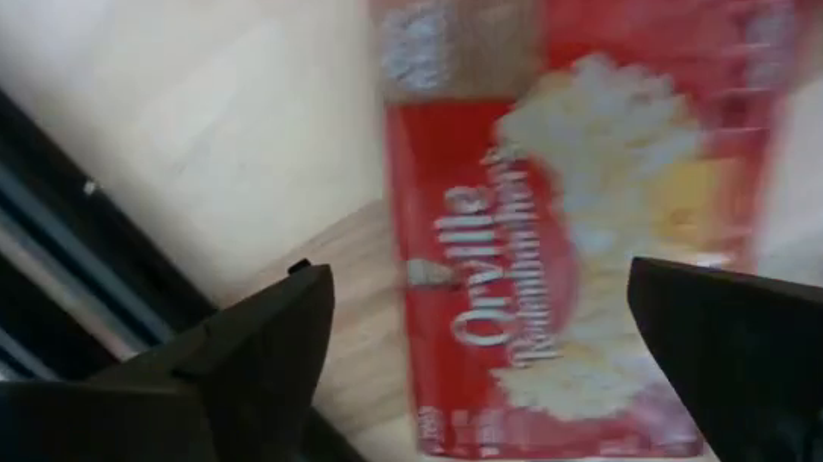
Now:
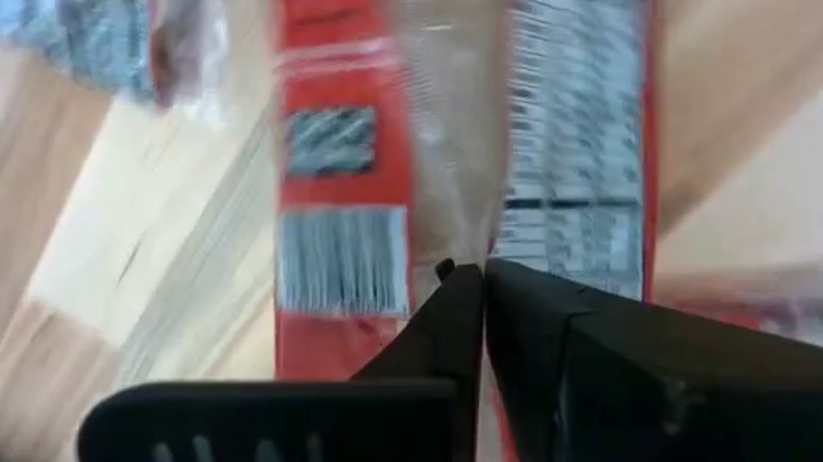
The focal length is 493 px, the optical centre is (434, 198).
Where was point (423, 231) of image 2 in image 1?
out of view
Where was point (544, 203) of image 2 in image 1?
out of view
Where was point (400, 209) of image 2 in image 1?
out of view
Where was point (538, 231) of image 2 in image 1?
out of view
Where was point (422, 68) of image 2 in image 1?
out of view
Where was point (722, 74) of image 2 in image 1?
out of view
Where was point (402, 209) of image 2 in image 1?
out of view
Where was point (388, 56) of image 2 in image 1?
out of view
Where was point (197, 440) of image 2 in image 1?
on the gripper
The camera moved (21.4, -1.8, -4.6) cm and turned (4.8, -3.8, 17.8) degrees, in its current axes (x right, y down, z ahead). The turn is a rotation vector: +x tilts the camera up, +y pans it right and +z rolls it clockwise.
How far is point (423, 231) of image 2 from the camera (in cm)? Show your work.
Same point in image 1: out of view, so can't triangulate
Estimated depth ≈ 16.8 cm
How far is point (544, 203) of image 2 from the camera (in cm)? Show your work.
Same point in image 1: out of view, so can't triangulate
Estimated depth ≈ 16.3 cm
